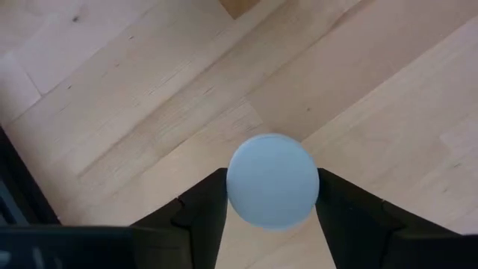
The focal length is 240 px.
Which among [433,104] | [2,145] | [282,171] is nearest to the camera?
[282,171]

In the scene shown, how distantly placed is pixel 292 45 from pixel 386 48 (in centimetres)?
6.0

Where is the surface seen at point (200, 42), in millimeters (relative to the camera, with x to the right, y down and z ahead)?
(-28, -65, 164)

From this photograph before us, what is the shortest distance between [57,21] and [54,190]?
0.12 metres

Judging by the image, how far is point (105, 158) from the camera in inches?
6.57

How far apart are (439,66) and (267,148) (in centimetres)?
13.7

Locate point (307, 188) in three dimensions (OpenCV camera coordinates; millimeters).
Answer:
(26, 20, 92)

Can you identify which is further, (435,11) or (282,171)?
(435,11)

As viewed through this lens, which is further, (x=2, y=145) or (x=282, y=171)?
(x=2, y=145)

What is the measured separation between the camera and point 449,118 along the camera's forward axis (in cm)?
15.0

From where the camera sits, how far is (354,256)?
7.1 cm

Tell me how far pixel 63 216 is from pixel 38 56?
0.382ft

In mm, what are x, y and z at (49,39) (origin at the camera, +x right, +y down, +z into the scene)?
(-139, -71, 173)

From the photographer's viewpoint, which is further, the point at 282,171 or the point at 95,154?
the point at 95,154

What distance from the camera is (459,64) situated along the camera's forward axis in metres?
0.15

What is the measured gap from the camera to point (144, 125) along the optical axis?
0.17 meters

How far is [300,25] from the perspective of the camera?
15.9cm

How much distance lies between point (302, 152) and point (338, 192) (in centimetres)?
2.1

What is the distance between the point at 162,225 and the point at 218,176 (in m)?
0.04

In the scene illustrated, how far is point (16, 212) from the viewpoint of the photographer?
15.9 centimetres

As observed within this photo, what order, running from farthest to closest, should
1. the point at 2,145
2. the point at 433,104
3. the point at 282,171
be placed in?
the point at 2,145
the point at 433,104
the point at 282,171

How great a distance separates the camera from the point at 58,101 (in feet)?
0.56

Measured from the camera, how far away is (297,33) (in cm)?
15.9
